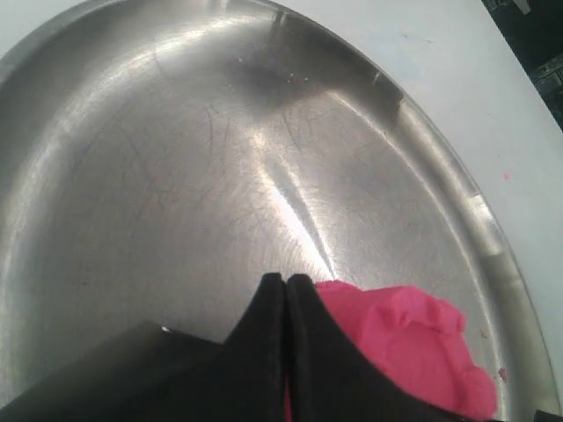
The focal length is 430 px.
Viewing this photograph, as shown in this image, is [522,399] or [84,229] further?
[522,399]

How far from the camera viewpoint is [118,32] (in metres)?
0.136

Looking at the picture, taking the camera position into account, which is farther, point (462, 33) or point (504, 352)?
point (462, 33)

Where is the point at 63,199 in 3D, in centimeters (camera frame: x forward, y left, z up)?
(11.3, 5.6, -0.2)

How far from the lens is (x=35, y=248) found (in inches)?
4.11

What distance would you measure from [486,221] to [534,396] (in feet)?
0.283

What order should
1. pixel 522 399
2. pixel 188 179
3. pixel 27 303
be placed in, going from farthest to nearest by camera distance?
pixel 522 399 → pixel 188 179 → pixel 27 303

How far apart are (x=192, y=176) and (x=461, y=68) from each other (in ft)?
1.059

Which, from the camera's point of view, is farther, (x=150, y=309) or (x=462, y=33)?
(x=462, y=33)

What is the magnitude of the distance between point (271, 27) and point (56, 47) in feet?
0.330

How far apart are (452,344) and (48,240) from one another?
117 millimetres

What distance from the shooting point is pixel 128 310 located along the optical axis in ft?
0.369

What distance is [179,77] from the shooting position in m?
0.157

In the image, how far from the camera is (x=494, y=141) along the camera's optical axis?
1.153 feet

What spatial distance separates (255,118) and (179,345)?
9.4 cm

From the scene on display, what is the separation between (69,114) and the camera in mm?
121

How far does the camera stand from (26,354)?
9.5cm

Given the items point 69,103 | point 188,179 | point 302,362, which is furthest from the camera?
point 188,179

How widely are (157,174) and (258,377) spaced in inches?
3.20

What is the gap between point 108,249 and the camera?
11.6 cm

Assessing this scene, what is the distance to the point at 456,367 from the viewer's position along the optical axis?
129 millimetres

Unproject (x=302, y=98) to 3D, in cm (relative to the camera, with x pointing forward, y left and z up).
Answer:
(20.2, -1.0, 4.3)

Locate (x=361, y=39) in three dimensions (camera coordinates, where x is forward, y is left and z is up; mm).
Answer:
(283, -53, 99)
